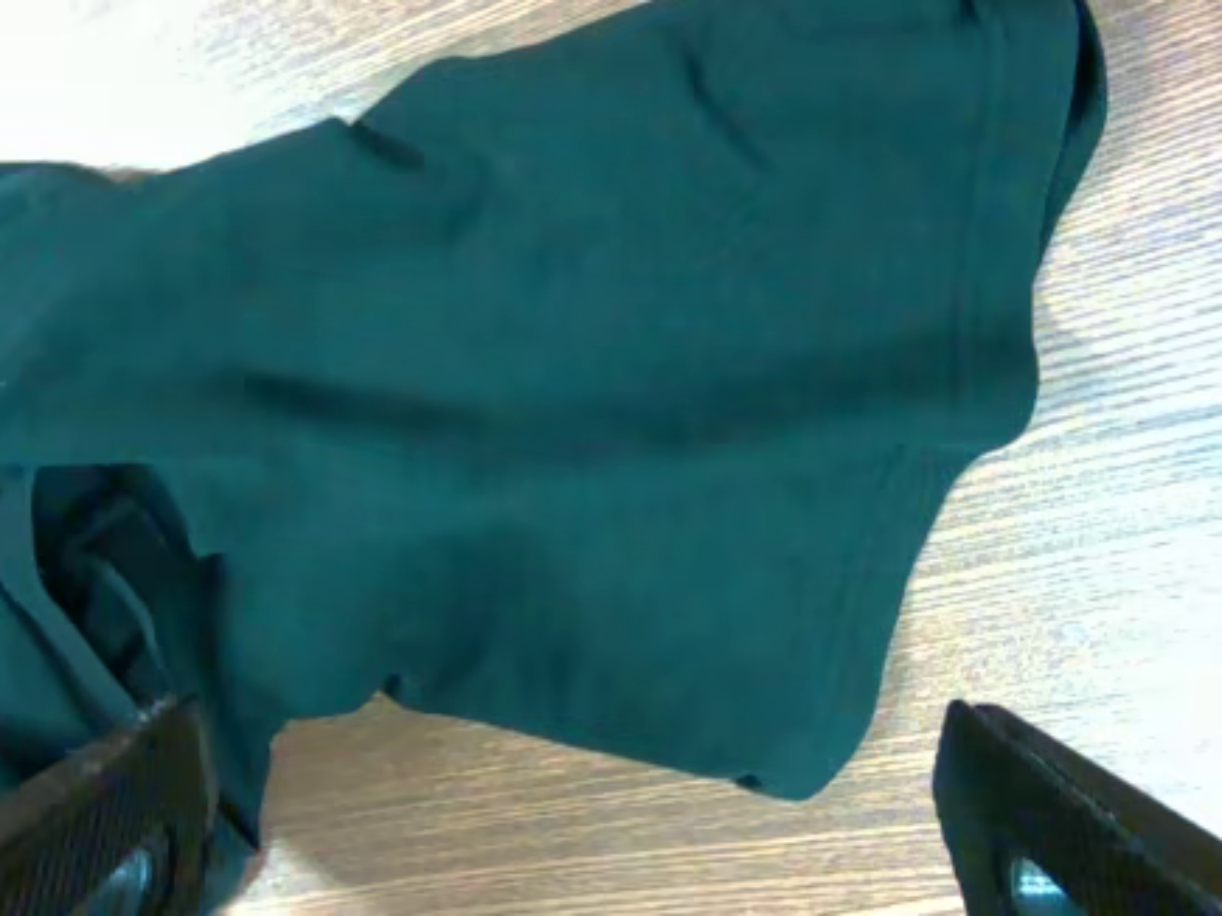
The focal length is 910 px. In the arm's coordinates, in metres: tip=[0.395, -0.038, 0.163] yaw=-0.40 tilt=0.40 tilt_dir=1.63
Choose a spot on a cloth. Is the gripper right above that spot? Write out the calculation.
Cloth: pixel (470, 406)
Going straight down, the gripper lands at: (705, 498)
Gap right in the picture: about -0.064 m
Gap up in the picture: about 0.024 m
Picture right, in the arm's axes = (cos(yaw), sin(yaw)) = (cos(-0.40), sin(-0.40)) = (0.921, -0.389)
Picture up, in the arm's axes = (-sin(yaw), cos(yaw)) = (0.389, 0.921)
Move = gap right * picture right + gap up * picture up = -0.064 * (0.921, -0.389) + 0.024 * (0.389, 0.921) = (-0.050, 0.047) m
New position = tip + move = (0.395, -0.038) + (-0.050, 0.047) = (0.345, 0.009) m
Distance to move = sqrt((-0.050)^2 + 0.047^2) = 0.069 m
Lined up (within 0.02 m)? 0.069 >= 0.02, so no
